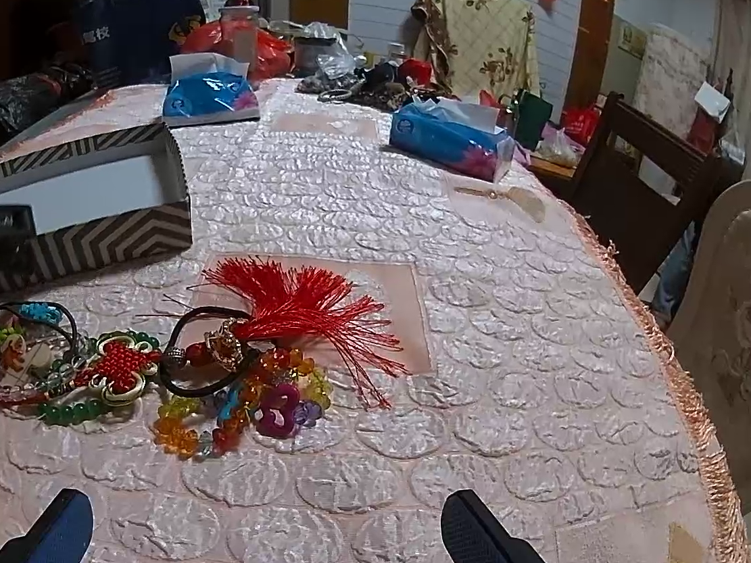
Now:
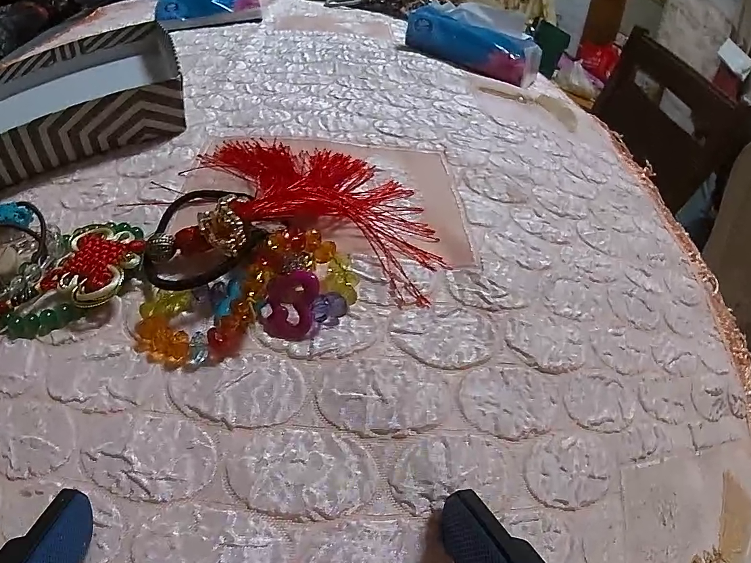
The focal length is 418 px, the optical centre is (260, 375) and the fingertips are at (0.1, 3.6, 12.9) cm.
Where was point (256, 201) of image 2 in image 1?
[252, 322]
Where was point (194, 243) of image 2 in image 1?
[201, 358]
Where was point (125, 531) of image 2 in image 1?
out of view
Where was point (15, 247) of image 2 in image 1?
[46, 343]
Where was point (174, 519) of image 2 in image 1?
out of view
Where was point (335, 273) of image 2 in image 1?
[313, 384]
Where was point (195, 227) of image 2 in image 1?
[202, 344]
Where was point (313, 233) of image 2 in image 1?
[296, 352]
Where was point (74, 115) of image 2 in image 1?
[95, 228]
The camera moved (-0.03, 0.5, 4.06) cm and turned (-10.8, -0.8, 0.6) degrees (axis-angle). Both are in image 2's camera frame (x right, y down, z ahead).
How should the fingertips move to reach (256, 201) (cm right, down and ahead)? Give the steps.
Match in image 1: (252, 322)
Lens distortion: too large to triangulate
Estimated depth: about 14.9 cm
Right of the camera: about -0.1 cm
Down from the camera: about -6.6 cm
Offset = (right, down, depth) - fingertips = (-0.1, -6.6, 14.9) - (0.1, 3.6, 12.9) = (-0.2, -10.2, 2.0) cm
Between the fingers? no
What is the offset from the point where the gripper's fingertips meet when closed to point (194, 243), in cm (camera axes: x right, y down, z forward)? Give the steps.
Match in image 1: (201, 358)
Lens distortion: too large to triangulate
Estimated depth: about 14.9 cm
Right of the camera: about -2.5 cm
Down from the camera: about -4.9 cm
Offset = (right, down, depth) - fingertips = (-2.5, -4.9, 14.9) - (0.1, 3.6, 12.9) = (-2.6, -8.5, 2.0) cm
Between the fingers? no
